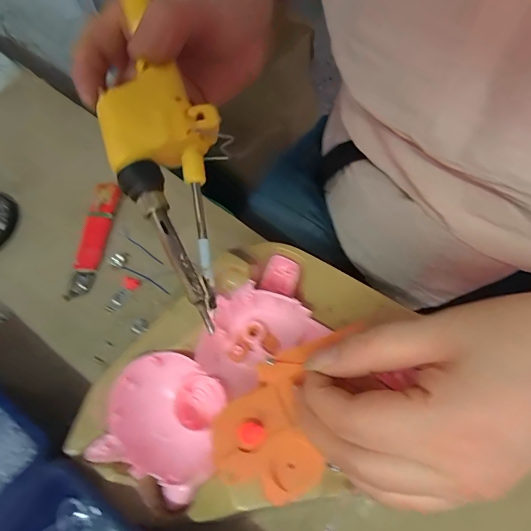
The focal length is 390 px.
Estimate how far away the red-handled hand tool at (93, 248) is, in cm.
31.9
